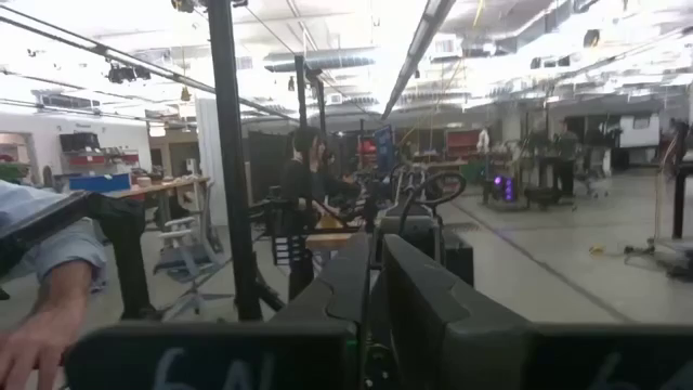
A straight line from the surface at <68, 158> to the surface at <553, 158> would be 657 centimetres long.
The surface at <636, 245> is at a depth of 398 centimetres.
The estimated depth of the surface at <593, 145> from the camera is 515 centimetres.
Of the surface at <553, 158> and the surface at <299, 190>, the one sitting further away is the surface at <553, 158>.
